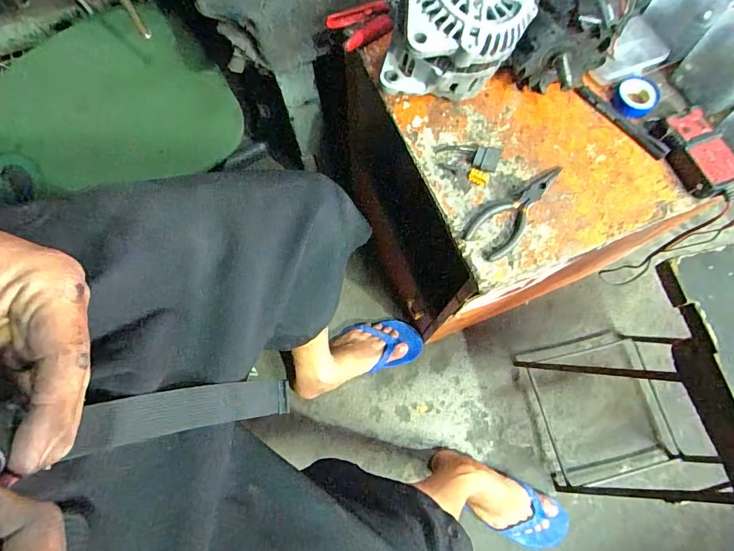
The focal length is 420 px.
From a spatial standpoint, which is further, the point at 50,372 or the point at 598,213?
the point at 598,213

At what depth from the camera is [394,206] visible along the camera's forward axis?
2.957 feet

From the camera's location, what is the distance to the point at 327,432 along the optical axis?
0.886m

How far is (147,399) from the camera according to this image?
321mm

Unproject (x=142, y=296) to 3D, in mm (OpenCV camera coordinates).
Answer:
(-194, 18, 360)

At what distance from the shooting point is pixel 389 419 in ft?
2.936

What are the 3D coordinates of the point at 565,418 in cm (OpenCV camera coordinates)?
(42.6, 30.6, 89.5)

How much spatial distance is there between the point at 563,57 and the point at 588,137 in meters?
0.105

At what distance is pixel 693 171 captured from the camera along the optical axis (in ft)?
1.620

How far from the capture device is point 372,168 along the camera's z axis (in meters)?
0.859

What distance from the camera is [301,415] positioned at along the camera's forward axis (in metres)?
0.889

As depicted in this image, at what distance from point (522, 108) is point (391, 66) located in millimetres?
179

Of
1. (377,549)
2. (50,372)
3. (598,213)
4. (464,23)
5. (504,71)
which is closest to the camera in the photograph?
(50,372)

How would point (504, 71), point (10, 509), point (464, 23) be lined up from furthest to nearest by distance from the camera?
point (504, 71)
point (464, 23)
point (10, 509)

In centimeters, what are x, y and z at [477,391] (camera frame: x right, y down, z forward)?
(24.2, 25.4, 91.2)

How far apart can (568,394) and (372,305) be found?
47.1 centimetres

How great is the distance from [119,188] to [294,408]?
0.614 m

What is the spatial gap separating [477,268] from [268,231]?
23.3 centimetres

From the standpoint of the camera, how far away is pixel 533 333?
94.2 centimetres

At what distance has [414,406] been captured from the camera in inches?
35.58

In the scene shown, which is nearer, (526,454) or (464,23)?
(464,23)

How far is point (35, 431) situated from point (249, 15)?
0.555 metres

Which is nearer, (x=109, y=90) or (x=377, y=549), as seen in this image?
(x=377, y=549)
